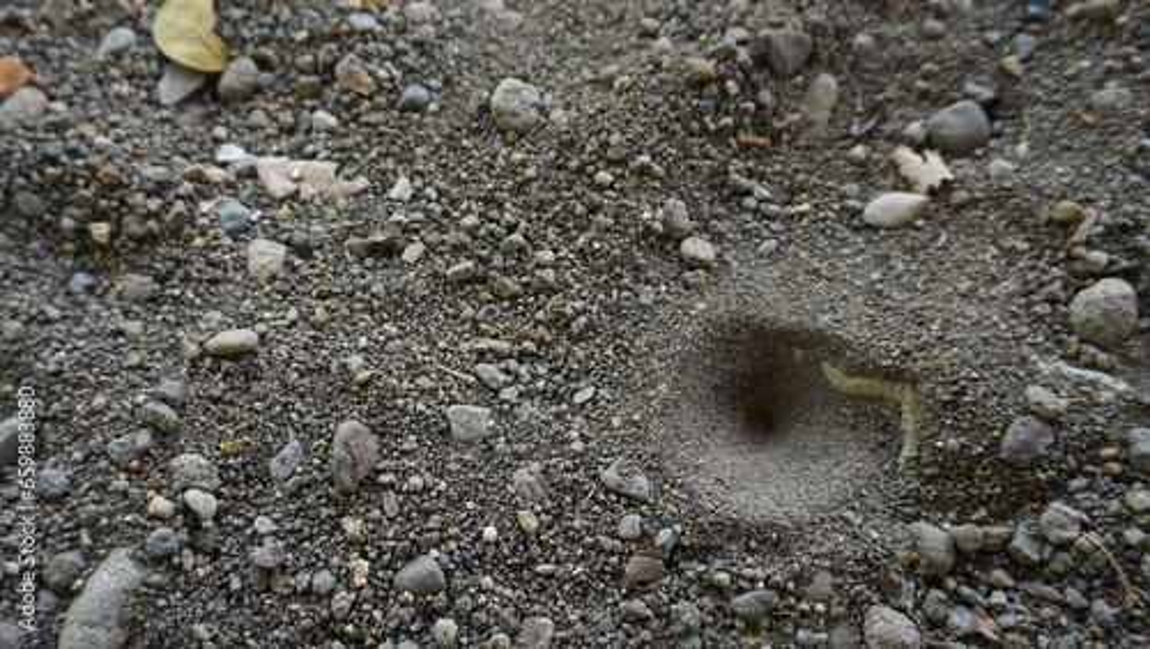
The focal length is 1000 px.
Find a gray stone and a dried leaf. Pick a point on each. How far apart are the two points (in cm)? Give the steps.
Gray stone: pixel (353, 454), depth ≈ 16.6 cm
Dried leaf: pixel (304, 178), depth ≈ 19.5 cm
Gap across the image ≈ 5.3 cm
Depth gap = 19.5 - 16.6 = 2.9 cm
Distance = sqrt(gap across the image^2 + depth gap^2) = sqrt(5.3^2 + 2.9^2) = 6.0 cm
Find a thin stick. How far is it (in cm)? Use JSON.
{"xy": [1121, 574], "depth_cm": 15.7}
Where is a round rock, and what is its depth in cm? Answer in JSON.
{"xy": [1105, 314], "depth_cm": 17.0}
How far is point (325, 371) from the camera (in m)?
0.175
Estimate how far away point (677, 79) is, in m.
0.199
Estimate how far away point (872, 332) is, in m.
0.180
